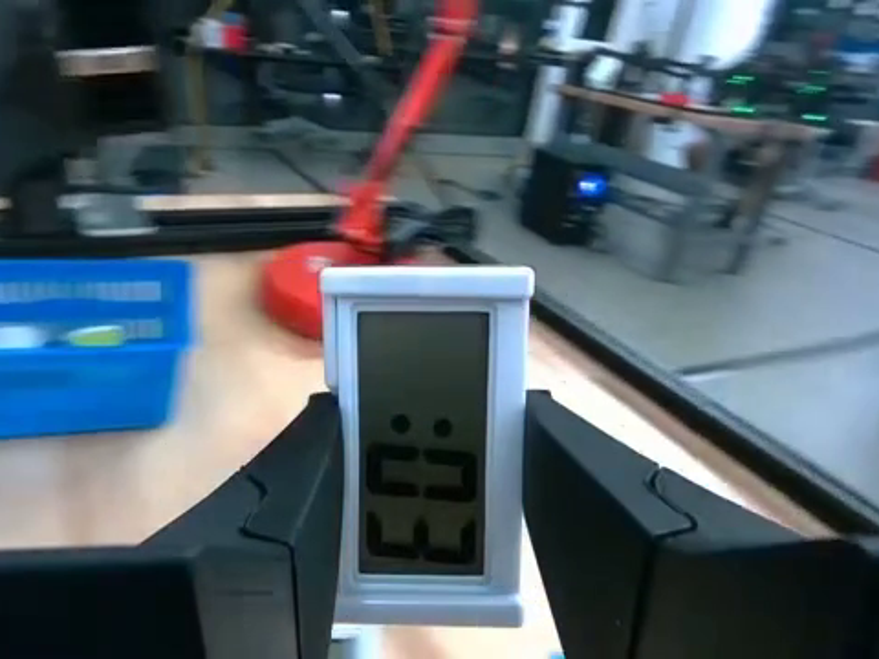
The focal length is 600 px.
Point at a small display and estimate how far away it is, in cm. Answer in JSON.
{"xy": [420, 348], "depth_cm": 10.4}
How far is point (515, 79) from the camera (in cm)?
494.8
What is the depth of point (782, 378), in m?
2.25
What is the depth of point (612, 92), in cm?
331.9
